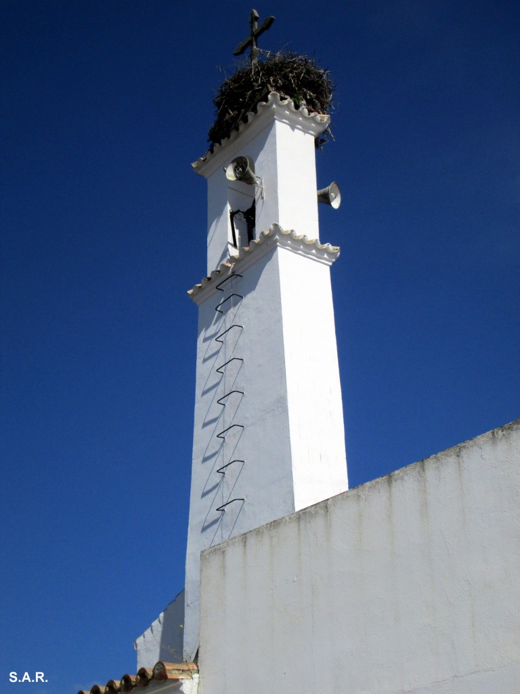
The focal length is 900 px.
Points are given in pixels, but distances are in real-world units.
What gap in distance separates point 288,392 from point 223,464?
1.40 m

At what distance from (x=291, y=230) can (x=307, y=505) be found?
4045mm

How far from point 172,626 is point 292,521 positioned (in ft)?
17.7

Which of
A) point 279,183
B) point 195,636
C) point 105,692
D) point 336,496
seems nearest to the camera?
point 336,496

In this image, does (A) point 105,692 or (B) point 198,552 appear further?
(B) point 198,552

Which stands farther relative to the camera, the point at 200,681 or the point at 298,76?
the point at 298,76

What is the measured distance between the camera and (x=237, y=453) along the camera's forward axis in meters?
11.7

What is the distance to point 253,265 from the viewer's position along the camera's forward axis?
12.9 metres

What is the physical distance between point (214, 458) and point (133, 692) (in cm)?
385

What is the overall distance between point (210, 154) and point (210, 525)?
6.42m

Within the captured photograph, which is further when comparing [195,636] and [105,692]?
[195,636]

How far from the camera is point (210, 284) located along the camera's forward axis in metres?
13.5

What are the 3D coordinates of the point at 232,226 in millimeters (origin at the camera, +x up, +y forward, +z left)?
(1903, 14172, 432)

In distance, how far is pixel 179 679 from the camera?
8.20m

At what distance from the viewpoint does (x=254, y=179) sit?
13.6 m

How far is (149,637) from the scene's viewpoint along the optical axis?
43.0 feet

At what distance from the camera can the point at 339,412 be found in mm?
11812

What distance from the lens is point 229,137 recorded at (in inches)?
573

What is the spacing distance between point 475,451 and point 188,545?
625 centimetres

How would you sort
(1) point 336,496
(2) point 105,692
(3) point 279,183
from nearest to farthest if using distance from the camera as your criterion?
(1) point 336,496, (2) point 105,692, (3) point 279,183

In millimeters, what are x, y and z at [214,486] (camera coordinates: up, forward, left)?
(-1854, 11938, 606)

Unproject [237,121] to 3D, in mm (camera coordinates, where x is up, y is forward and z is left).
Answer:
(3629, 14508, 355)

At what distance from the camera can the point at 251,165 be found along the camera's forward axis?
13930 millimetres
